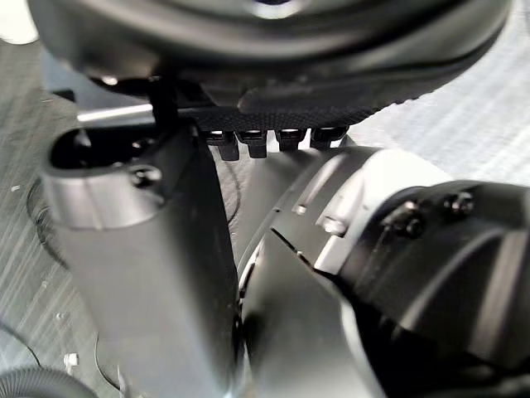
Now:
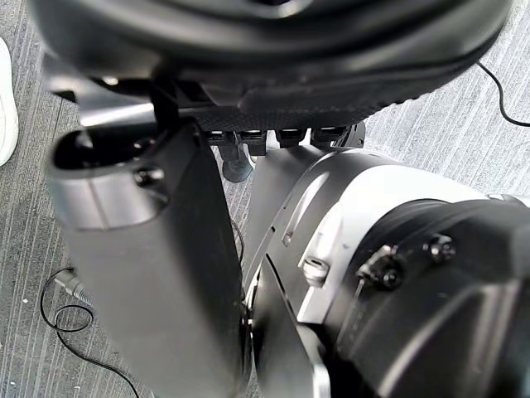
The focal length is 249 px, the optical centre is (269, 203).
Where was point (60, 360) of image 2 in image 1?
[34, 255]
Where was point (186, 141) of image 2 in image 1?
on the gripper
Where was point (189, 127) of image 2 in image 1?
on the gripper
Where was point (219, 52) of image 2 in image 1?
on the gripper
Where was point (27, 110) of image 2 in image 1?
out of view
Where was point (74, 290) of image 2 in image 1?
hidden
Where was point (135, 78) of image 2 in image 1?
on the gripper
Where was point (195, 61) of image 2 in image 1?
on the gripper
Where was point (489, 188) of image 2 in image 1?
hidden
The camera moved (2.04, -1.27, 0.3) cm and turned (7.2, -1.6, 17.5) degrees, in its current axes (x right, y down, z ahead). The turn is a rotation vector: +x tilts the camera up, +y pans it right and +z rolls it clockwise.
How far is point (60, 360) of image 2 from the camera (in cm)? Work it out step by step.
Same point in image 1: (34, 255)
Lens distortion: small
Corrected for the turn = (34, 255) rotated by (-7.2, 1.6, -17.5) degrees = (67, 357)
Shift in x = 67 - 60 = 7 px, too small to triangulate
Estimated depth ~ 68.0 cm
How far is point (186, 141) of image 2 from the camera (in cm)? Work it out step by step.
Same point in image 1: it moves with the camera, so can't triangulate
Estimated depth ~ 5.5 cm
